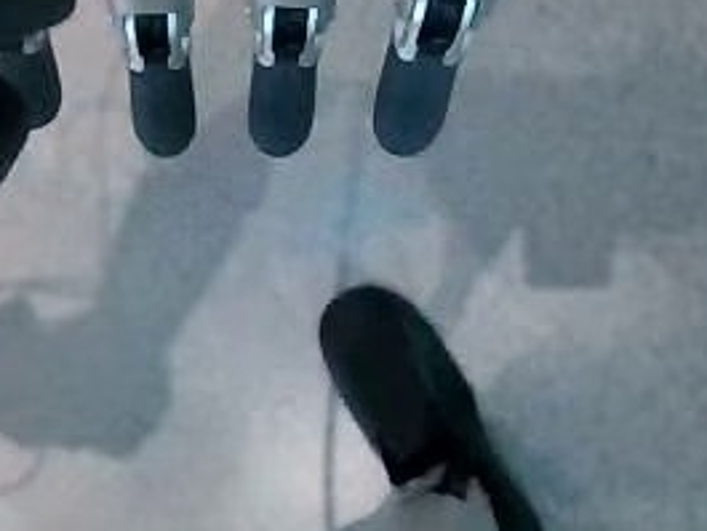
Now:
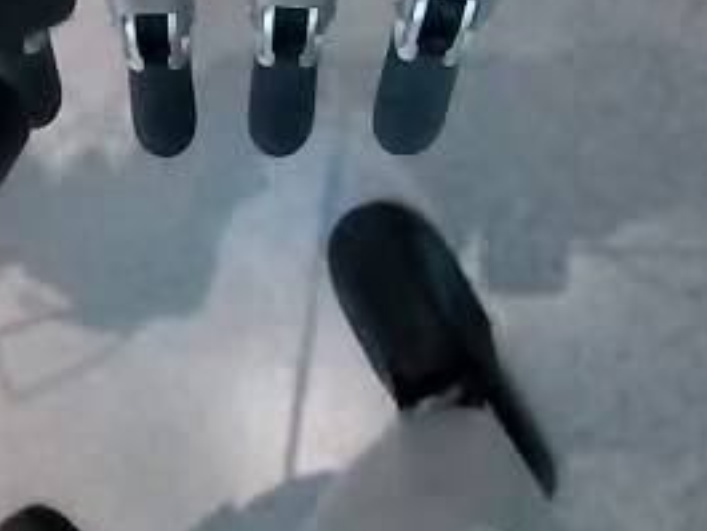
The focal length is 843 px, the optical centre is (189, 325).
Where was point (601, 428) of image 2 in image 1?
[589, 488]
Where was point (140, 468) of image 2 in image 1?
out of view
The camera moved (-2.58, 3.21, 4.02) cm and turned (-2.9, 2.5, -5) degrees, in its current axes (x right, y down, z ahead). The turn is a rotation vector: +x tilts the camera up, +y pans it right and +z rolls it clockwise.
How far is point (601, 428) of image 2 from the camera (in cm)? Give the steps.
Match in image 1: (589, 488)
Lens distortion: small
Without the rotation = (589, 488) rotated by (2.9, -2.5, 5) degrees = (528, 473)
Shift in x = 528 - 601 = -73 px
Pixels from centre = 528 - 189 = 339 px
Depth = (focal length * move right - pixels from centre * move ahead) / shift = (843 * (-2.58) - 339 * 4.02) / (-73) = (-2174.94 - 1362.78) / (-73) = -3537.72 / (-73) = 48.5 cm
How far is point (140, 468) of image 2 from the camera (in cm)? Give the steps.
Match in image 1: out of view, so can't triangulate
Depth ≈ 57.6 cm
